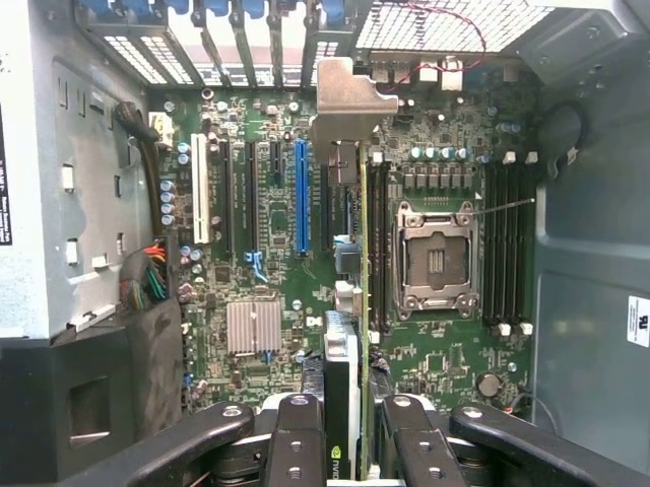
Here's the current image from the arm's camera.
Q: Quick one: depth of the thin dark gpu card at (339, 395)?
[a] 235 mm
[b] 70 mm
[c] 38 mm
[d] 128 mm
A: d
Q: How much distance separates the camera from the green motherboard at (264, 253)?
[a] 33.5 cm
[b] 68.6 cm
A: a
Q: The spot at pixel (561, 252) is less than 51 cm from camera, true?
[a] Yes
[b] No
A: a
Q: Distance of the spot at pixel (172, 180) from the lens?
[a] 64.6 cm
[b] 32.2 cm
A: b
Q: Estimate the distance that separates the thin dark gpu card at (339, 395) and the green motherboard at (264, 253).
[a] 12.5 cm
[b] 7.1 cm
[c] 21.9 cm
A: c
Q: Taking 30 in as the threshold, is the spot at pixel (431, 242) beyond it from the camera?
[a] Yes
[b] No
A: b
